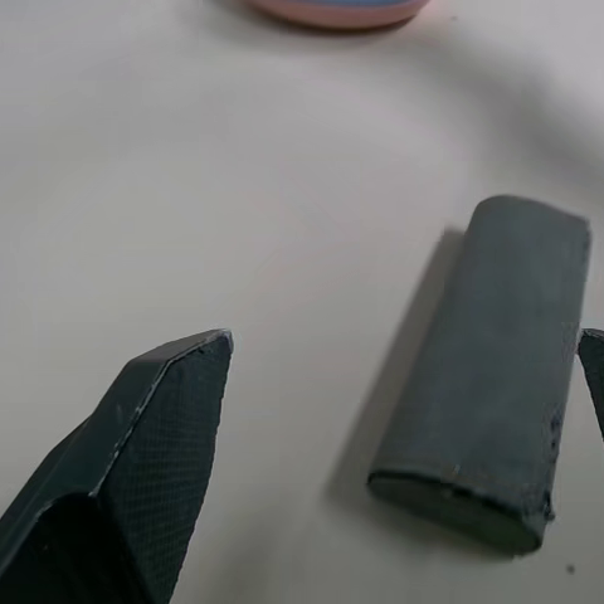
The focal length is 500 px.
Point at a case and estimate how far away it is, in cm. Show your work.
Pixel: (500, 366)
Edge pixels: (425, 337), (566, 395)
Size in the image = sqrt((566 - 425)^2 + (395 - 337)^2) = 152 px
Real size: about 5.3 cm
Distance from the camera = focal length * real size / size in the image = 500 * 5.3 / 152 = 17.4 cm
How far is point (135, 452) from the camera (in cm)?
6.1
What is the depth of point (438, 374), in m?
0.171
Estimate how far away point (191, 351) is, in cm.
8.1
